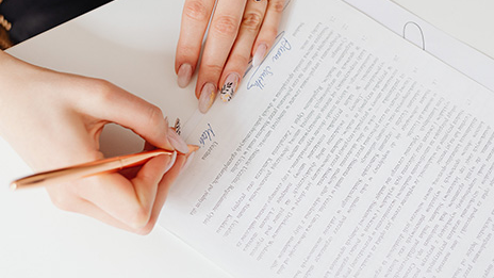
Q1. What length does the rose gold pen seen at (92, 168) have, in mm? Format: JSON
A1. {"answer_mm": 130}

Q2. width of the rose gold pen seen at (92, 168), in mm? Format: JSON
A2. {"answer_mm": 9}

